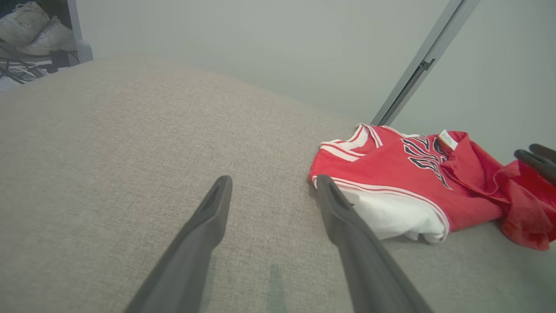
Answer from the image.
Guess how far the surface at 97,35 is from the lens.
a) 22.5 centimetres
b) 13.7 centimetres
c) 37.0 centimetres
d) 60.9 centimetres
Answer: d) 60.9 centimetres
How far off is the surface at 441,212 from whoever took this picture?
a) 5.5 centimetres
b) 20.0 centimetres
c) 2.9 centimetres
d) 10.5 centimetres
Answer: b) 20.0 centimetres
Given the surface at 313,23 and the surface at 106,261, return the one closer to the camera.
a) the surface at 106,261
b) the surface at 313,23
Answer: a) the surface at 106,261
Looking at this photo, would you say the surface at 285,106 is nearer to the camera than the surface at 188,202?
a) Yes
b) No
Answer: b) No
Is the surface at 362,242 out past 4 centimetres from the camera?
a) No
b) Yes
Answer: b) Yes
how far the surface at 188,202 from the surface at 441,212
a) 57.0 centimetres
b) 36.2 centimetres
c) 89.8 centimetres
d) 23.0 centimetres
Answer: d) 23.0 centimetres
